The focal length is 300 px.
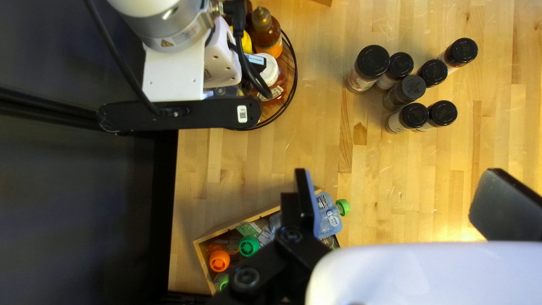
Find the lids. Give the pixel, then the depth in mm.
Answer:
(373, 61), 505 mm

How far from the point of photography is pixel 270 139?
645mm

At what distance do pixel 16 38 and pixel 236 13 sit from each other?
1.281 feet

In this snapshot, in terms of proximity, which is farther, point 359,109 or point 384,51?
point 359,109

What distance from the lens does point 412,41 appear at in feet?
2.05

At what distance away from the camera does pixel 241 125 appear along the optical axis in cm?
30.7

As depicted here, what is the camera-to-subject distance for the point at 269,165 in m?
0.64

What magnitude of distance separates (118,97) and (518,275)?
790 mm

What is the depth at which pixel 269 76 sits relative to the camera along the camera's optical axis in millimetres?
471

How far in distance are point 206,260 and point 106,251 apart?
0.29 meters

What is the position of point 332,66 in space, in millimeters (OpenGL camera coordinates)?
(136, 198, -637)

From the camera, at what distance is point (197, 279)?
2.131 ft

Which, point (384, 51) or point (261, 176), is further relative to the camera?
point (261, 176)

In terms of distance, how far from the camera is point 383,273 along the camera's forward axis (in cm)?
7.3

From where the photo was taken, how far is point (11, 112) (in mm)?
450

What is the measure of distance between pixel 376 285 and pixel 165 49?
0.888ft

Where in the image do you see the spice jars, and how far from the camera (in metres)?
(356, 84), 0.574 metres

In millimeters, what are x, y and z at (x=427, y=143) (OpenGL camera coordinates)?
(328, 32, -615)

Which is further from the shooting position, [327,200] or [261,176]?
[261,176]
